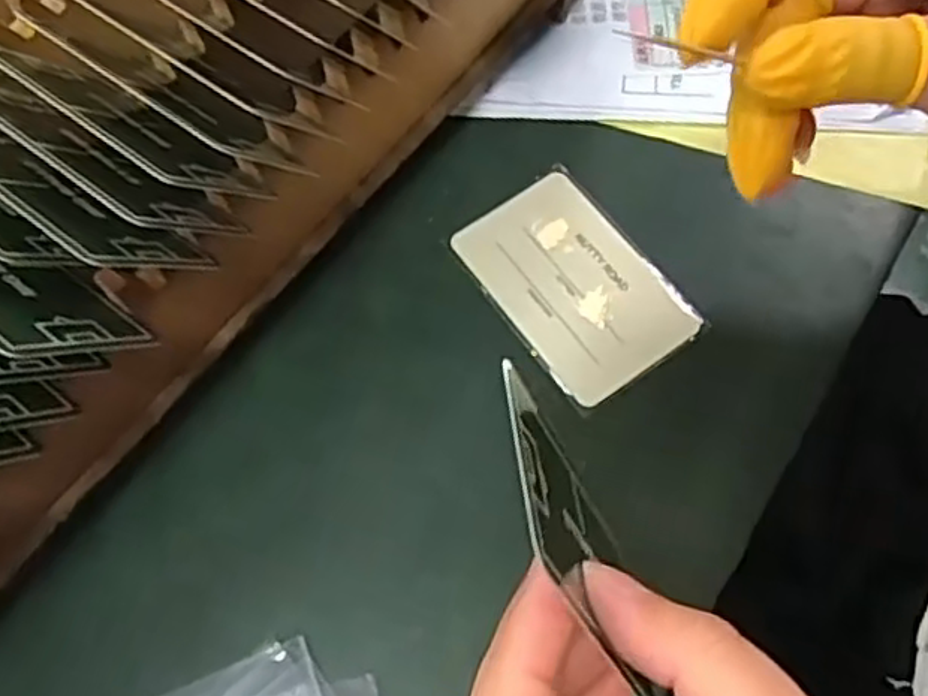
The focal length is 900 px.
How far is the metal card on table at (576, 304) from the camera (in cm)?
33.0
